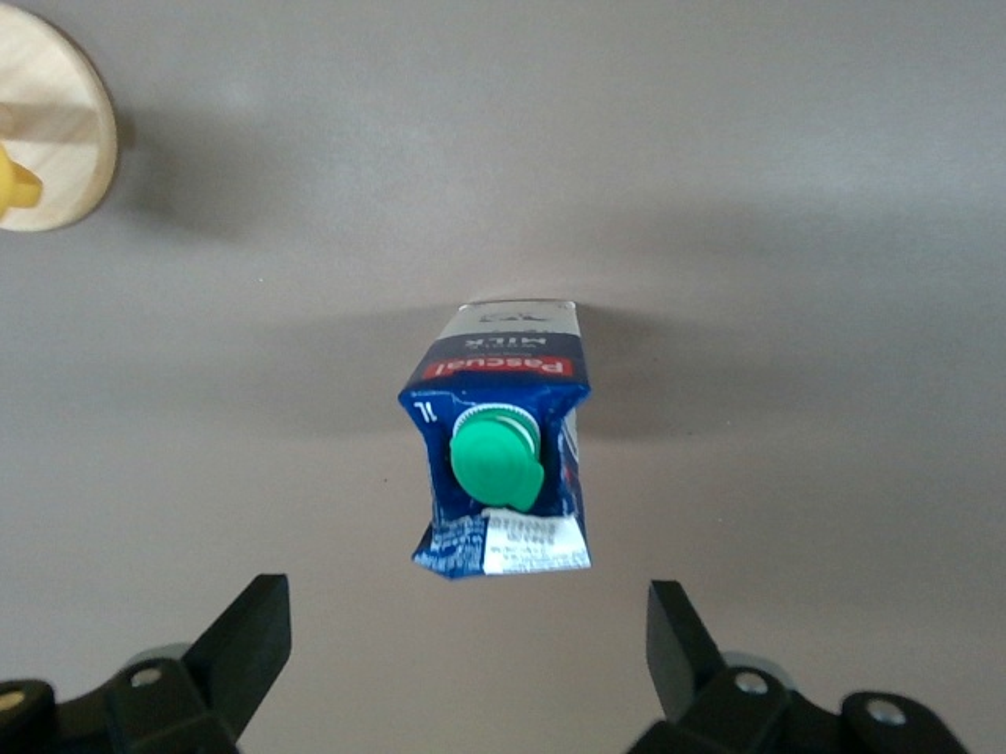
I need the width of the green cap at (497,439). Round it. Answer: 3 centimetres
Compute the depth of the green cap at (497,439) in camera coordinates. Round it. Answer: 20 centimetres
